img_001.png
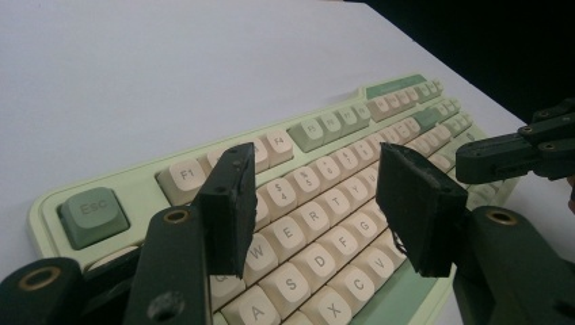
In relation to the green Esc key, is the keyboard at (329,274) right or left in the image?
Right
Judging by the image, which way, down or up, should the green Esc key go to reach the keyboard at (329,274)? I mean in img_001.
Down
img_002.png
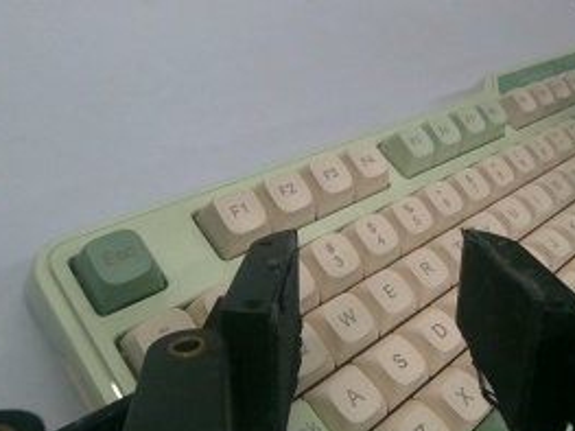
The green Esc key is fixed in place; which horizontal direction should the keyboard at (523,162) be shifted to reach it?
Left
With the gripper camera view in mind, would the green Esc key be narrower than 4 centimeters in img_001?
Yes
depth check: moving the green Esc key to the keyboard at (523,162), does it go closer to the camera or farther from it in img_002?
Farther
